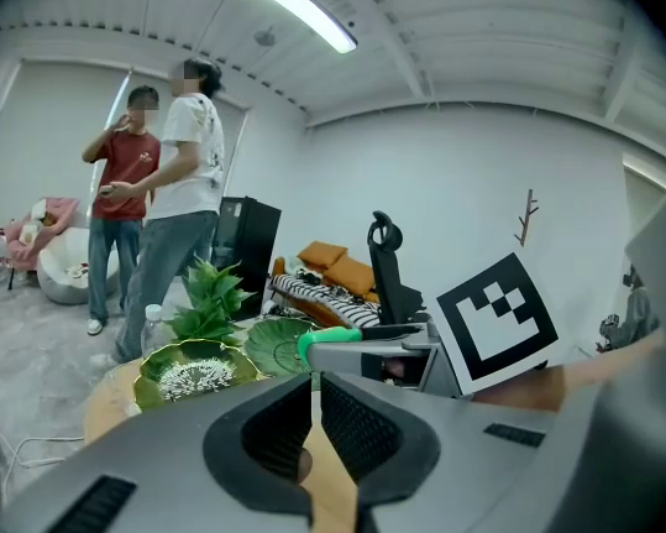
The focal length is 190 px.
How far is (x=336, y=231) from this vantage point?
244.6 cm

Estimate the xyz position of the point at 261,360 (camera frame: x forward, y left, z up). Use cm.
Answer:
(22.4, 9.6, -12.8)

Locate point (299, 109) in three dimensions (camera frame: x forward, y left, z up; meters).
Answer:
(2.637, 0.508, 2.681)

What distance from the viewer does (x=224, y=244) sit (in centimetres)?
139.0

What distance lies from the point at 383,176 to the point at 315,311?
1.70 m

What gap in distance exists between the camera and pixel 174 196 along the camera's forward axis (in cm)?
60.8

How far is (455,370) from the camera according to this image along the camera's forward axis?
83 mm

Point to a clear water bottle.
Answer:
[153,328]

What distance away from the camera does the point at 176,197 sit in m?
0.61

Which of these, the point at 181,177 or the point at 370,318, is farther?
the point at 370,318

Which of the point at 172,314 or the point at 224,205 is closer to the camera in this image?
the point at 172,314

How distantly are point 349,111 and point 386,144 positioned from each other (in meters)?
0.85

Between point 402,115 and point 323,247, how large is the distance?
1.95m

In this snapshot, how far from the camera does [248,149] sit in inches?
92.66

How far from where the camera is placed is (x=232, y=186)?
2.38 metres

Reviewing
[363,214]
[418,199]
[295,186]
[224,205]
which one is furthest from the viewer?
[295,186]

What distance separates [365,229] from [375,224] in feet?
4.32

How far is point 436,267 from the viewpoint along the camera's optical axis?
1712 mm
